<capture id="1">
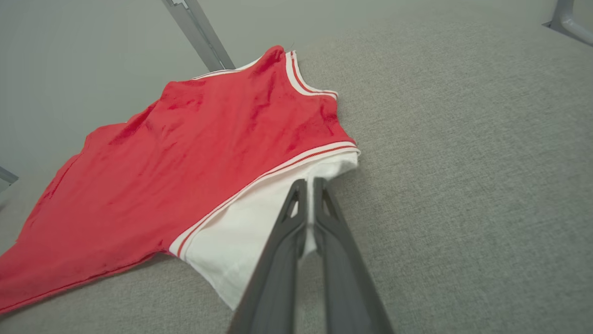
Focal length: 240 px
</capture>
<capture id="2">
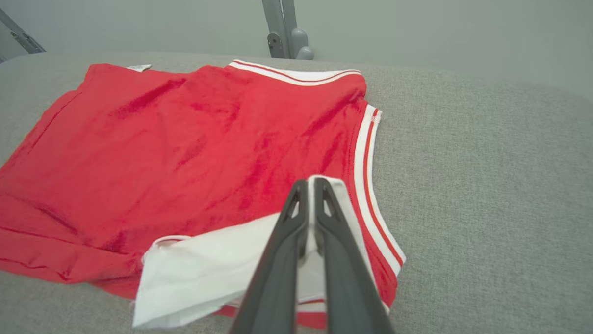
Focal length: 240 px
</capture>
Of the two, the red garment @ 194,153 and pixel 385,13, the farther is pixel 385,13.
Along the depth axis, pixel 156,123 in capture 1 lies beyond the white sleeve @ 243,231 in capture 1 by eighteen centimetres.
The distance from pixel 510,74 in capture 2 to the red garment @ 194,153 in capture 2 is sixty-six centimetres.
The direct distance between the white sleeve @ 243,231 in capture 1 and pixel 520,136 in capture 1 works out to twenty centimetres.
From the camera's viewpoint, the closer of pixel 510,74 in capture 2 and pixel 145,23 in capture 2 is pixel 510,74 in capture 2.
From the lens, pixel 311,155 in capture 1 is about eighteen centimetres away.
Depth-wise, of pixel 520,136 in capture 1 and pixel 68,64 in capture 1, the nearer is pixel 520,136 in capture 1.
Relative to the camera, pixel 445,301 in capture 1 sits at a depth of twelve centimetres.
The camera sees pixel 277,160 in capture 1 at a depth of twenty-one centimetres.
